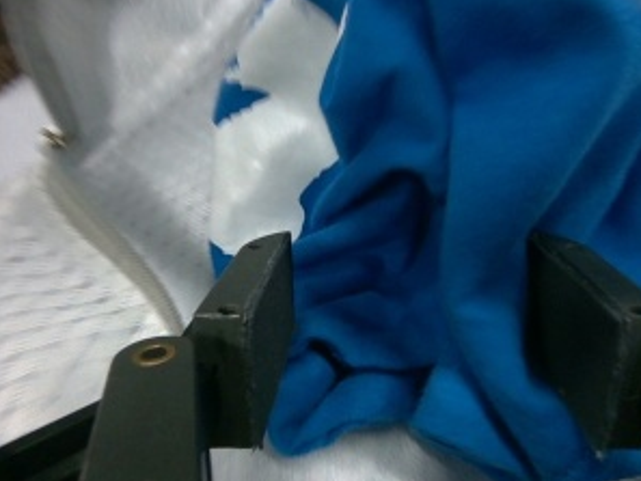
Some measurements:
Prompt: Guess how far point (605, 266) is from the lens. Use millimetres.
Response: 72

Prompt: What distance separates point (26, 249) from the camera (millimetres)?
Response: 143

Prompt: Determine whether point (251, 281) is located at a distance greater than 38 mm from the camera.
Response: yes

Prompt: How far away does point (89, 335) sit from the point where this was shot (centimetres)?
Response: 12.6

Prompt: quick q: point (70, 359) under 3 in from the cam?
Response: no

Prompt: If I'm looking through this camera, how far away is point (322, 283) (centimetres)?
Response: 9.9

